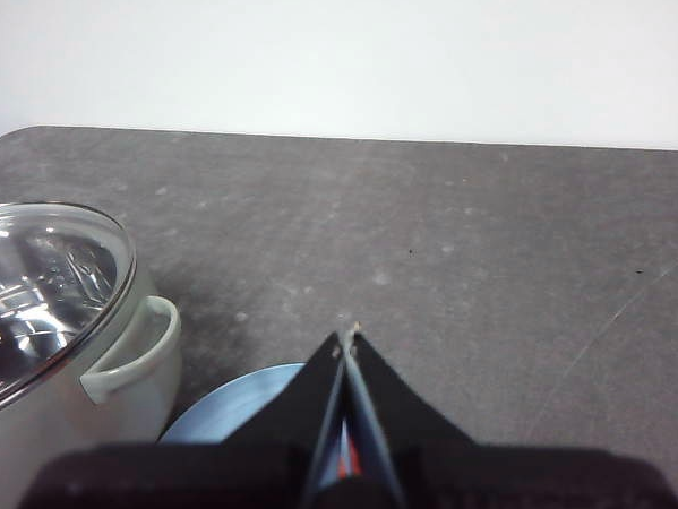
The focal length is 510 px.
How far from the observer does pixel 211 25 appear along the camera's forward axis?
0.78 meters

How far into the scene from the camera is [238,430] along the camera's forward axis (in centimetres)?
8.3

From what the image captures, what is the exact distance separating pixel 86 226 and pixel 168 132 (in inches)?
20.68

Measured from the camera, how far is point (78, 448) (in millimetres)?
309

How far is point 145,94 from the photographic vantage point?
876 mm

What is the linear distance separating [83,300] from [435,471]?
44.7cm

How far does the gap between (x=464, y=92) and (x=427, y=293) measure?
37.2cm

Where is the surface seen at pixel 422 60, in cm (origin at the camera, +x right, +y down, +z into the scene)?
(12.0, -27.7, 72.5)

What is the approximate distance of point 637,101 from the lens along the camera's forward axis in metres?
0.68

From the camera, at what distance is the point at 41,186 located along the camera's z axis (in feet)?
2.49

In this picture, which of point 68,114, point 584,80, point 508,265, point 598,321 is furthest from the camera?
point 68,114

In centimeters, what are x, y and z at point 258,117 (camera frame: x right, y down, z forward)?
(-13.3, -22.9, 84.7)

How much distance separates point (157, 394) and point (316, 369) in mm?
286

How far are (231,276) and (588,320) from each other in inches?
13.87

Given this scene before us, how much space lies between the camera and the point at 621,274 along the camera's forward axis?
0.50 meters

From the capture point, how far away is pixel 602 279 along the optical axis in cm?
49.8

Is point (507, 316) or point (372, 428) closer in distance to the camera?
point (372, 428)

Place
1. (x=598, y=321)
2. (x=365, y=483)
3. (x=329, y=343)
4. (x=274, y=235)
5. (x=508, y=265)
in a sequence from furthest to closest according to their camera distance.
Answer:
(x=274, y=235) > (x=508, y=265) > (x=598, y=321) > (x=329, y=343) > (x=365, y=483)

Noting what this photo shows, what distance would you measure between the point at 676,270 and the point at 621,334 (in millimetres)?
118

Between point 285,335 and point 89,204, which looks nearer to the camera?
point 285,335

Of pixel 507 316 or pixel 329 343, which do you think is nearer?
pixel 329 343

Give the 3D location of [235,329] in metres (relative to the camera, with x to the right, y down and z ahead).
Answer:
(-0.097, 0.071, 0.484)

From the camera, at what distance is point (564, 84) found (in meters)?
0.69
